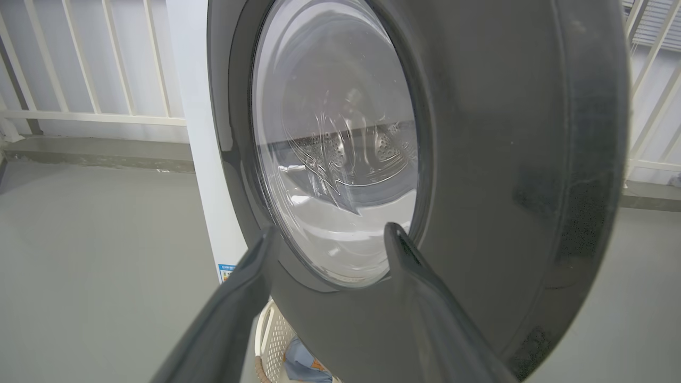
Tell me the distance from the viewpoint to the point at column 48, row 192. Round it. Around 101 cm
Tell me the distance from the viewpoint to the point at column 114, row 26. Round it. Around 106 cm
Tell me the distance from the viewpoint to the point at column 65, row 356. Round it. Around 48 cm
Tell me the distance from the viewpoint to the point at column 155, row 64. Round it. Around 114 cm
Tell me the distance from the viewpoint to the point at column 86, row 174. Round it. Around 117 cm
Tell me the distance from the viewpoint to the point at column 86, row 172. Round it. Around 119 cm
